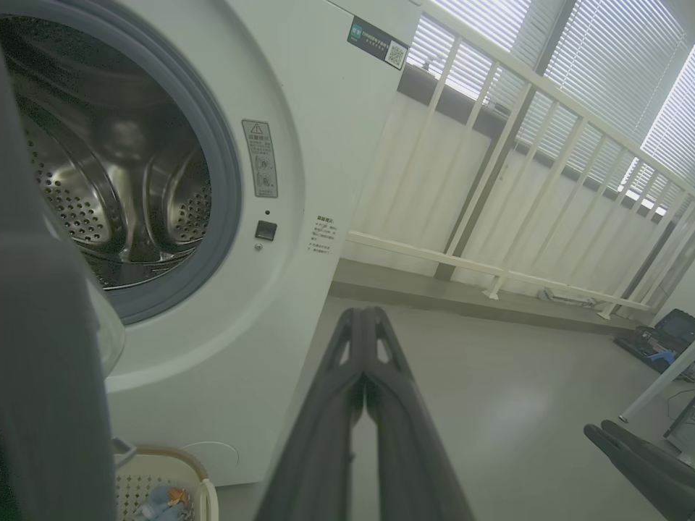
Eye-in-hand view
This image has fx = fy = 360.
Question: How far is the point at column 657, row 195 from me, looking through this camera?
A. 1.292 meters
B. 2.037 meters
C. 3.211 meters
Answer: B

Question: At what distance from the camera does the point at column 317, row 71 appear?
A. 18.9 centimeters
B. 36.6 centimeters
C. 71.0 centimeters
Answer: B

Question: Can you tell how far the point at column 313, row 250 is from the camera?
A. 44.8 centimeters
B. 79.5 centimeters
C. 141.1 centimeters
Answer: A

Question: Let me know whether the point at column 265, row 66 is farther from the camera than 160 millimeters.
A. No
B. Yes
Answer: B

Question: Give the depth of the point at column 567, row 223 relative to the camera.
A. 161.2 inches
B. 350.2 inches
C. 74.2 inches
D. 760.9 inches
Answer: C

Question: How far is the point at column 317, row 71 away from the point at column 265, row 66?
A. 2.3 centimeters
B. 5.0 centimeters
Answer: B

